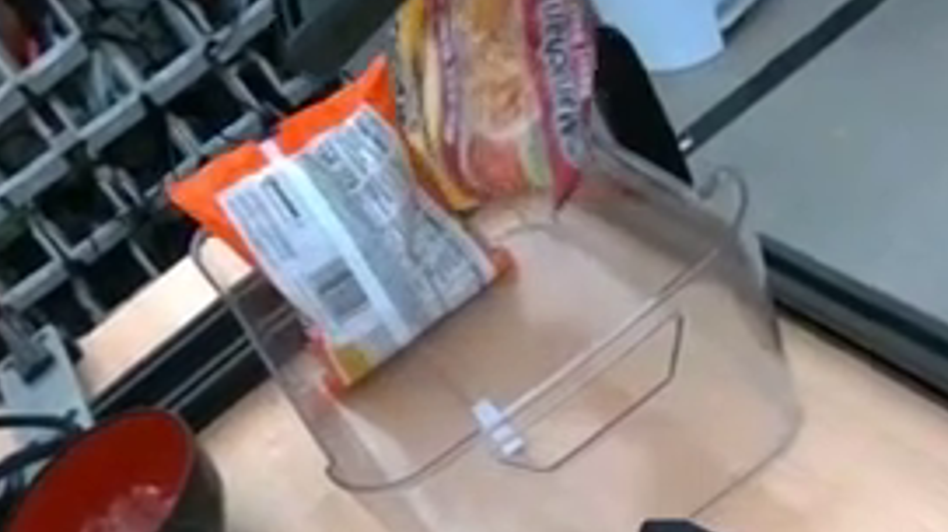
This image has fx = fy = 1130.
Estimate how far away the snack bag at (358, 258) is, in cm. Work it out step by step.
Real size ≈ 11.7 cm
Edge pixels: (280, 132), (409, 341)
Size in the image = √((409 - 280)² + (341 - 132)²) = 246 px
Depth = focal length × real size / size in the image = 1130 × 11.7 / 246 = 53.7 cm
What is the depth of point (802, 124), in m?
1.866
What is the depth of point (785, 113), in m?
1.909
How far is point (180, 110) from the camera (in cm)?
218.4
